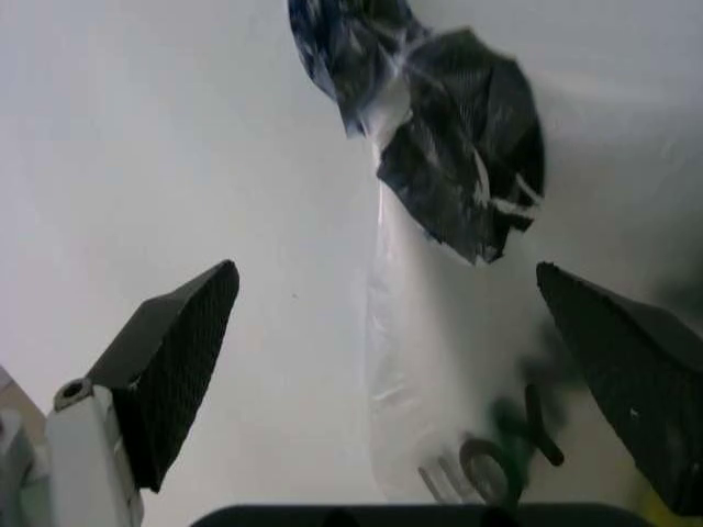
The point at (612, 479) sits 159 millimeters from the camera.
Along the viewing axis, the point at (196, 238) lies beyond the handles near (461, 133) by 146 millimeters.
The camera is separated from the point at (525, 356) by 154 millimeters.
Measured from the camera, the point at (459, 187) is 129 millimeters away.
The point at (43, 370) sits 536 millimeters from the camera.
Of the point at (601, 85) and the point at (197, 42), the one with the larger depth is the point at (197, 42).
The point at (196, 238) lies at a distance from the point at (197, 42) of about 107 millimeters.
